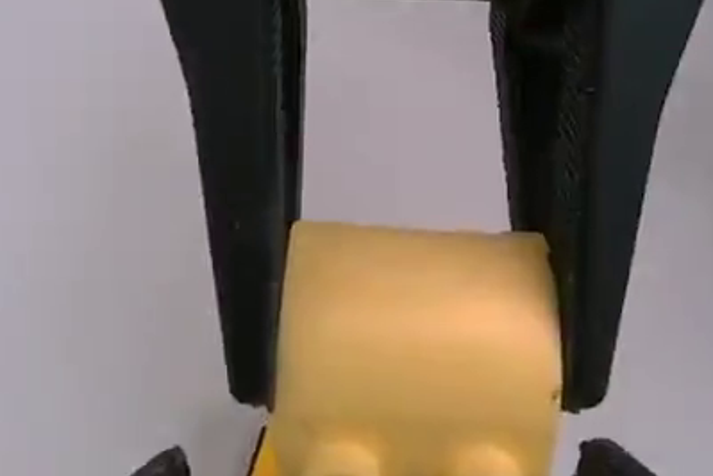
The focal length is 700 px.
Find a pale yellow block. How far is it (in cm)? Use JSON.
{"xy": [415, 419], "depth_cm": 7.5}
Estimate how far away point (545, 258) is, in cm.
8.4
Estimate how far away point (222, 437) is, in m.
0.282
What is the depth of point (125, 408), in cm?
28.0
